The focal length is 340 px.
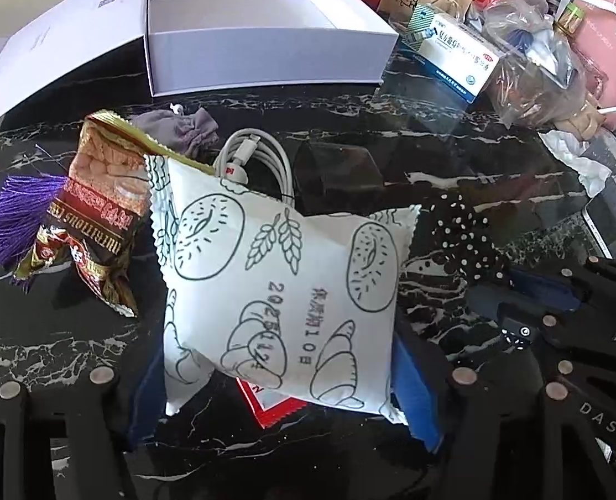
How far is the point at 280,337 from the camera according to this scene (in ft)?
0.295

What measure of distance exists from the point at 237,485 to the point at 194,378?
0.093m

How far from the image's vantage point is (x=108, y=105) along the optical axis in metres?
0.223

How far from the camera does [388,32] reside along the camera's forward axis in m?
0.274

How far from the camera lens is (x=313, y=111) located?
0.270 m

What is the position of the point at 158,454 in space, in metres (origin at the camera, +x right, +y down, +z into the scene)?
(-0.070, 0.104, 0.134)

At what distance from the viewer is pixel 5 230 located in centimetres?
15.2

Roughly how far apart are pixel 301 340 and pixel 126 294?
10.5cm

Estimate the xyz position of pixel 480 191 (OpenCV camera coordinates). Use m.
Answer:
(0.157, -0.048, 0.276)

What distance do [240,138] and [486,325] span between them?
207 mm

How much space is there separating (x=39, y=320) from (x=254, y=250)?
0.496 ft

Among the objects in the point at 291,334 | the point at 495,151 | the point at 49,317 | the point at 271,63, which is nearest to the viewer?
the point at 291,334

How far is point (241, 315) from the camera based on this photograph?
8.8 centimetres

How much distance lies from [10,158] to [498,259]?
1.107ft

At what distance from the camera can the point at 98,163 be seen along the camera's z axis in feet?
0.446

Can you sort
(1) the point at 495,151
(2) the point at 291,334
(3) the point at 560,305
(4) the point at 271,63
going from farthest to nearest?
1. (1) the point at 495,151
2. (4) the point at 271,63
3. (3) the point at 560,305
4. (2) the point at 291,334

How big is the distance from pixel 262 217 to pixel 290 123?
0.615 feet

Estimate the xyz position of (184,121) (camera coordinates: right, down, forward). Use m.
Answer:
(-0.076, -0.079, 0.191)

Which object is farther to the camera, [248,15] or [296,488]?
[248,15]

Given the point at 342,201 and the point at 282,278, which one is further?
the point at 342,201

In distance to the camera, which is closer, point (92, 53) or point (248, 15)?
point (92, 53)

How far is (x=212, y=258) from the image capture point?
90mm

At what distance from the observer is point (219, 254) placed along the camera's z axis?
0.296ft
